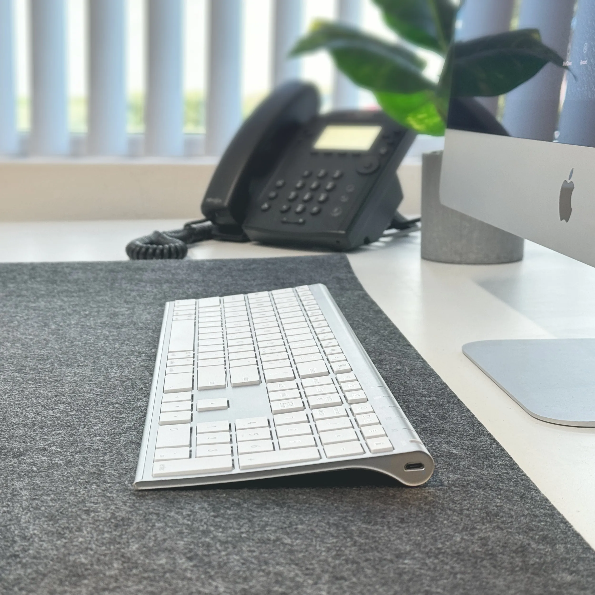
Input: What's the camera depth reading for the keyboard key at (278, 458) in millimetres? Tell me briefly.
Output: It's 515 millimeters away.
Input: If I'm looking through this camera, how far away is the white keyboard at (270, 396) in millimetres? Tell me briefly.
Output: Estimated at 559 millimeters.
Input: Which is at less depth: the black office desk phone at (297, 179) or the spot at pixel (206, 489)? Tell me briefly.
Output: The spot at pixel (206, 489) is closest.
Input: How far does the spot at pixel (563, 102) lie from the point of view of this shot in millimetres? Tell me briefly.
Output: Roughly 642 millimeters.
Input: From the camera, how far is the spot at pixel (122, 425) in millimetres? Tell me briefly.
Output: About 559 millimeters from the camera.
Input: What's the as-the-crow-flies distance from the white keyboard at (270, 396) to the keyboard key at (278, 458) in millimetres? Tell me briefly.
Output: Around 51 millimeters, point to point.
Input: What's the 3D distance the spot at pixel (126, 189) to the black office desk phone at (297, 179) in millimetres? Tell me briefly.
Output: They're about 223 millimeters apart.
